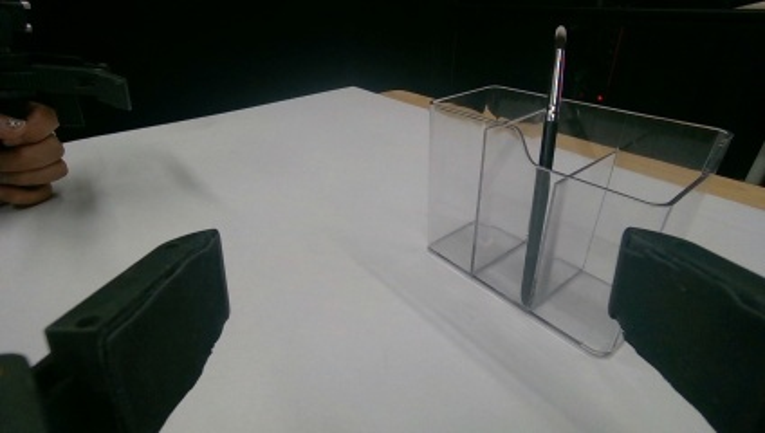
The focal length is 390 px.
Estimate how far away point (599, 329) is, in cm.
18.7
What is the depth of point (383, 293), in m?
0.24
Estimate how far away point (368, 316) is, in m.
0.22
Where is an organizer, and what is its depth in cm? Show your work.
Location: (635, 159)
Edge pixels: (490, 287), (591, 106)
Span in pixels = √((591 - 490)² + (287 - 106)²) = 207 px
Real span ≈ 11.5 cm
Distance = focal length × real span / span in pixels = 390 × 11.5 / 207 = 21.7 cm
